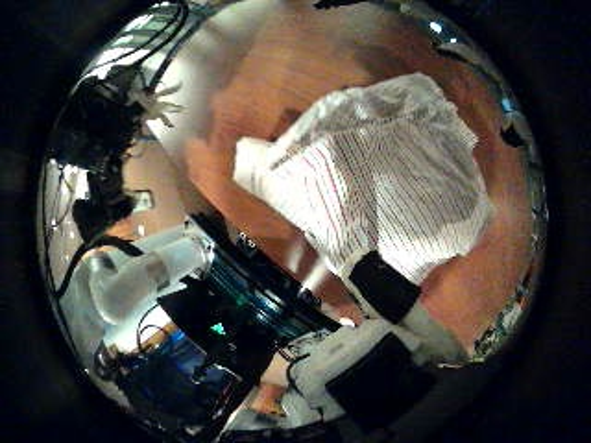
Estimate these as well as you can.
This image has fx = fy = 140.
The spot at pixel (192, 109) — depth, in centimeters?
19.7 cm
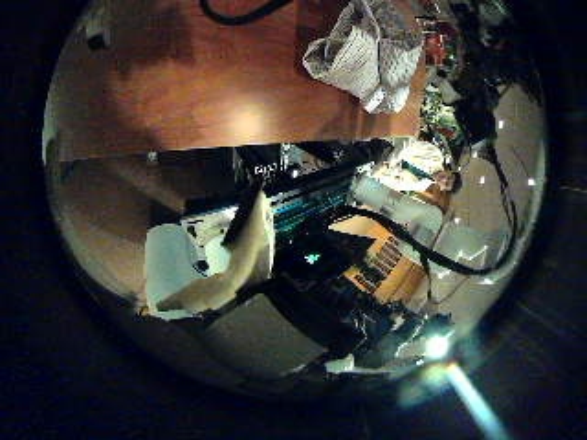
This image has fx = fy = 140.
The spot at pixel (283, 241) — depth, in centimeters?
34.4 cm
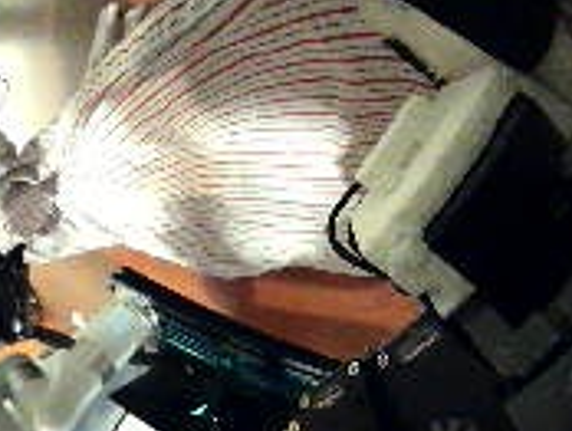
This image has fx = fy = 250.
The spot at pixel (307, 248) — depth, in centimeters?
19.1 cm
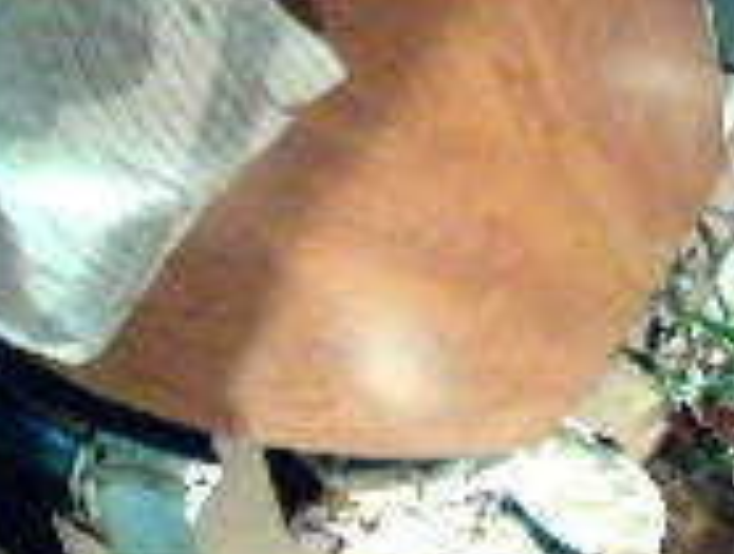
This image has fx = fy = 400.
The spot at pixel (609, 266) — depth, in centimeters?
43.8 cm
